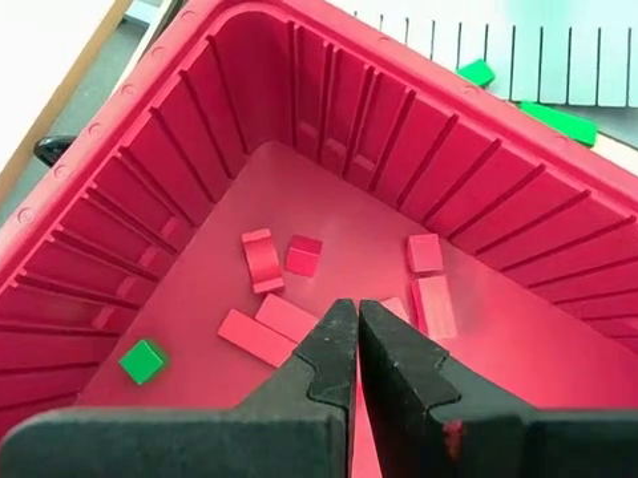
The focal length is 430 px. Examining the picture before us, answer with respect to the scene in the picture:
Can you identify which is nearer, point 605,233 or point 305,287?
point 605,233

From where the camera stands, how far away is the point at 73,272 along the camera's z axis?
307 mm

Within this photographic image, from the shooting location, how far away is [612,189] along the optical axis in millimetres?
272

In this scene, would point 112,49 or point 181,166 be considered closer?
point 181,166

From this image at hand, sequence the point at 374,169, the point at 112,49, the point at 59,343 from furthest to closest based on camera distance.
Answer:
the point at 112,49 → the point at 374,169 → the point at 59,343

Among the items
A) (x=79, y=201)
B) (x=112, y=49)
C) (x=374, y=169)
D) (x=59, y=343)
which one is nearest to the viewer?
(x=79, y=201)

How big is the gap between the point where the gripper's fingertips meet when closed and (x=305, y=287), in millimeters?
340

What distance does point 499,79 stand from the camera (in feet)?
1.684

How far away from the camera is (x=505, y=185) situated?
318mm

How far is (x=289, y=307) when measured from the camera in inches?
16.79

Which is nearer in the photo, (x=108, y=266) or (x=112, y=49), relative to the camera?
(x=108, y=266)

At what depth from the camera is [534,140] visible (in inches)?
10.96

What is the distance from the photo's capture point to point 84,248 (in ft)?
0.989

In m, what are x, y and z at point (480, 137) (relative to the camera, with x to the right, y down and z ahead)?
(0.109, -0.068, 0.290)

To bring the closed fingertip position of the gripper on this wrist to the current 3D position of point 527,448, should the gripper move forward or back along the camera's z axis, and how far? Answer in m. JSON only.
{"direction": "back", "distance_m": 0.074}

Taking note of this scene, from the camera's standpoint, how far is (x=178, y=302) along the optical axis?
438 mm

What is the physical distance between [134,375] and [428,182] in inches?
12.83

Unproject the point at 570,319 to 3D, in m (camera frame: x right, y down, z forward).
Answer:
(0.266, 0.085, 0.451)

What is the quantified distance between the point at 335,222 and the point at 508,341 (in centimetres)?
21.8

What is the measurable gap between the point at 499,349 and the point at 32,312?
0.413 metres

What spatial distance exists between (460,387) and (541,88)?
0.544 m

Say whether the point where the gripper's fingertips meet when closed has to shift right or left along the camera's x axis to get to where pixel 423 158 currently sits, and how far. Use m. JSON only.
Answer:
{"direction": "right", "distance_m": 0.075}

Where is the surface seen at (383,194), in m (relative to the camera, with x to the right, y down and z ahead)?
(0.068, -0.047, 0.454)

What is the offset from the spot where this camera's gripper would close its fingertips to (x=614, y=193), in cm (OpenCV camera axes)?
(18.0, -4.9, 16.5)

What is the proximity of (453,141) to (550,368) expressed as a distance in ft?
0.912

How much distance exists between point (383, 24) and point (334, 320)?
528mm

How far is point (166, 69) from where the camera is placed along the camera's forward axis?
272mm
